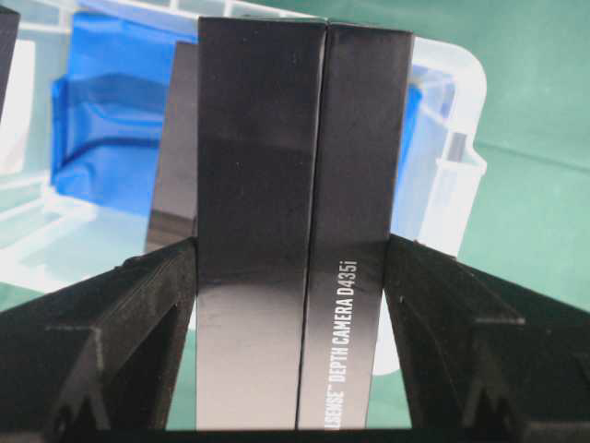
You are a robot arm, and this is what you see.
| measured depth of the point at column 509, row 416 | 8 cm |
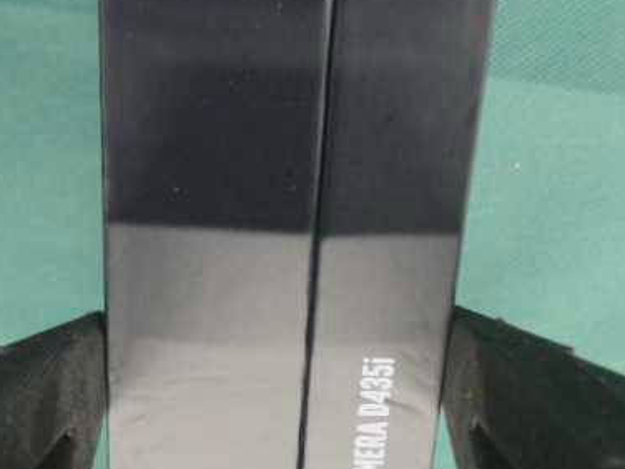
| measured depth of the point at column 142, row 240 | 14 cm |
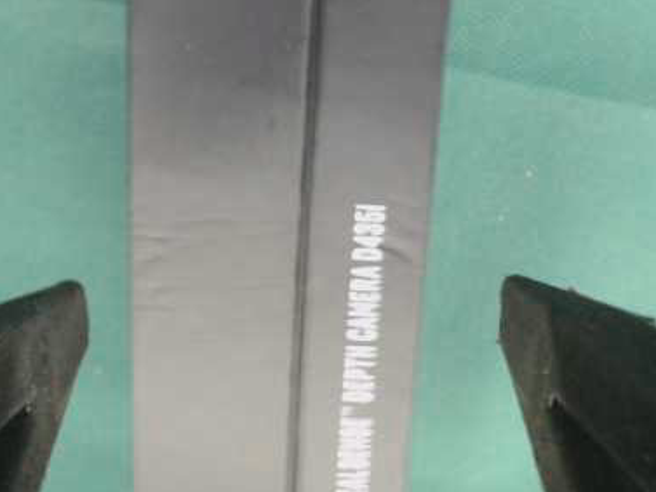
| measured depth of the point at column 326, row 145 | 19 cm |
